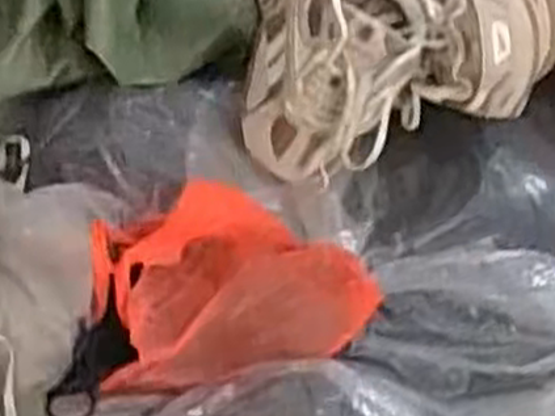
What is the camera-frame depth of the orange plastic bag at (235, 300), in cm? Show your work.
Opposite edges: (93, 289), (381, 291)
True size across the line of sight ≈ 26.0 cm
Size in the image = √((381 - 93)² + (291 - 289)²) = 288 px
Focal length ≈ 1040 px
Distance from the camera = focal length × true size / size in the image = 1040 × 26.0 / 288 = 93.9 cm
